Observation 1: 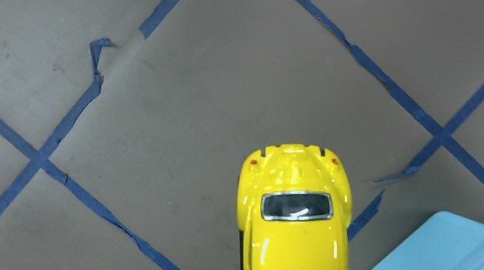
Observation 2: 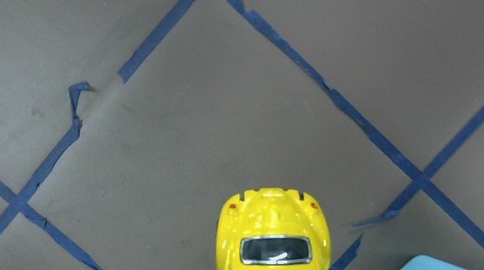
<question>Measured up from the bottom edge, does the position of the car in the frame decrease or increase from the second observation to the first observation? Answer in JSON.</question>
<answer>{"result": "increase"}</answer>
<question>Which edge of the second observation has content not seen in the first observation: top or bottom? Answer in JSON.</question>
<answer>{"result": "top"}</answer>
